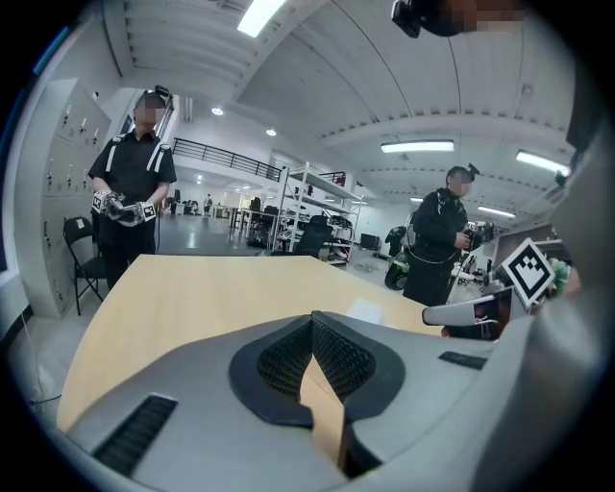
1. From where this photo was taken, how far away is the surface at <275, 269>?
Maybe 68.0 centimetres.
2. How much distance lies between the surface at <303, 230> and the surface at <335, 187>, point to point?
About 119.4 centimetres, straight-line.
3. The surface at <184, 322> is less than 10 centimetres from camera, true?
No.
